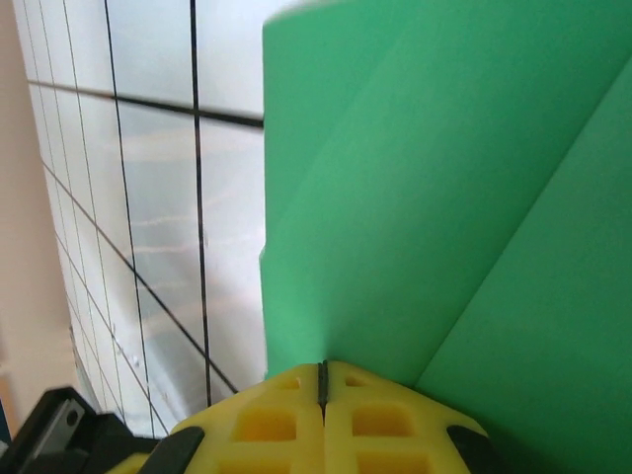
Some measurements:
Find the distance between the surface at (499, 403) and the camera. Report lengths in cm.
6.3 centimetres.
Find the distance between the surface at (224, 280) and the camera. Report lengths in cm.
13.8 centimetres.
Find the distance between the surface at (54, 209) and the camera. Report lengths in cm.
51.3 centimetres.
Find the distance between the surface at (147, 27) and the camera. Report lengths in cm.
15.0 centimetres.
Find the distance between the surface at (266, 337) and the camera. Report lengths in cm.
12.2 centimetres.
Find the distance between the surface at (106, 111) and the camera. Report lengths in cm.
22.1 centimetres.
